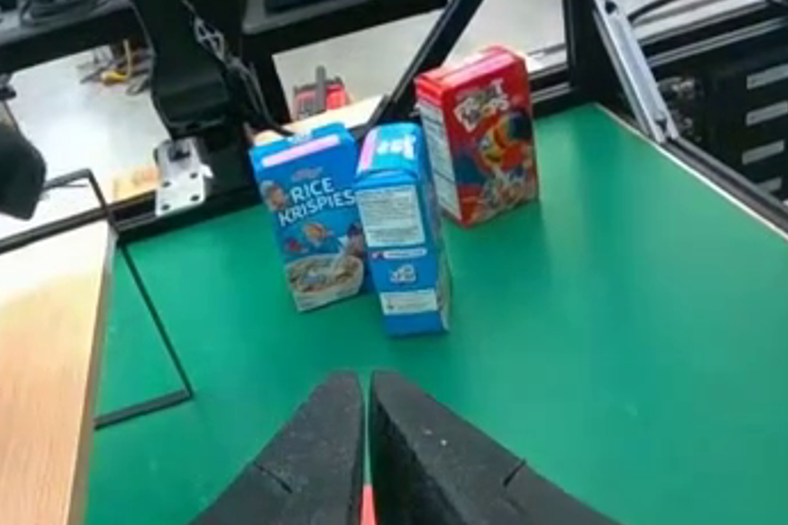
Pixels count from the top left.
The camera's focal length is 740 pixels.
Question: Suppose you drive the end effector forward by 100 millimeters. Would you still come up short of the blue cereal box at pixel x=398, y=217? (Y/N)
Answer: Y.

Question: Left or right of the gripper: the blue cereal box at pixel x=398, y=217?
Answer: Right.

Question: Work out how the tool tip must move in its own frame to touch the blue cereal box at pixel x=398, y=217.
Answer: Right 50 millimeters, down 67 millimeters, forward 338 millimeters.

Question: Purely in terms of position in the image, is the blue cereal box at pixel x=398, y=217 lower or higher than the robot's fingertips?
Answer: Higher.

